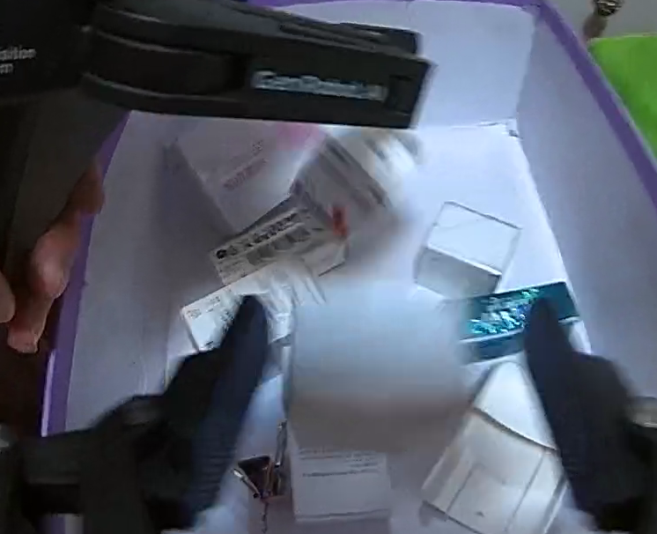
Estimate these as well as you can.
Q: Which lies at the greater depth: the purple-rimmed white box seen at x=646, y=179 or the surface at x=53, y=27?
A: The farther one is the purple-rimmed white box seen at x=646, y=179.
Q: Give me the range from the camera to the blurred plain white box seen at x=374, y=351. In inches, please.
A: It's 11.1 in away.
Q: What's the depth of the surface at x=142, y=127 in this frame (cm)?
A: Roughly 28.1 cm from the viewpoint.
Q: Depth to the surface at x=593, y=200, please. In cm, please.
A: About 26.1 cm.
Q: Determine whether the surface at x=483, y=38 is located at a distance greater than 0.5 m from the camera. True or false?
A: False.
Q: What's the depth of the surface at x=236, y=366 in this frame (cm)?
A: Approximately 10.2 cm.
